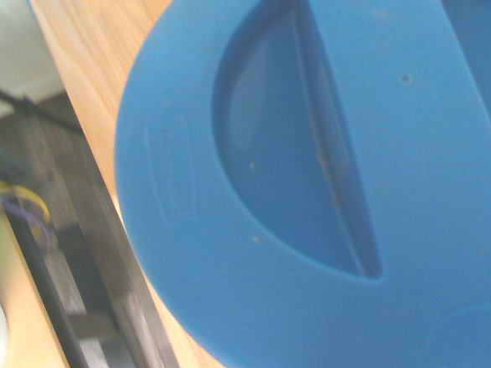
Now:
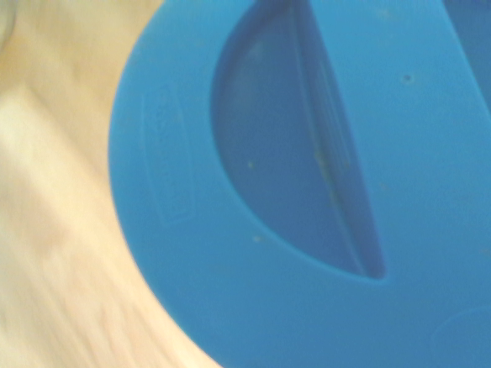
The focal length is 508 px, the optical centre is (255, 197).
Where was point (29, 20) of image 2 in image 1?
out of view
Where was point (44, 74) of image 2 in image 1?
out of view
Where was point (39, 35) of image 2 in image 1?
out of view
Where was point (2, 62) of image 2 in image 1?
out of view
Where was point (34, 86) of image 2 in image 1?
out of view
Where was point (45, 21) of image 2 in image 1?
out of view
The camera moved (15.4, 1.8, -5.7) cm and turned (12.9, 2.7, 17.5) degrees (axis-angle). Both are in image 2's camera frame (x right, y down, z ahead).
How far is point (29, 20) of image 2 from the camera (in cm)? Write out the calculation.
In image 1: out of view, so can't triangulate
Depth: about 67.0 cm
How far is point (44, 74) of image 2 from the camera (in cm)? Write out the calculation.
In image 1: out of view, so can't triangulate
Depth: about 63.9 cm
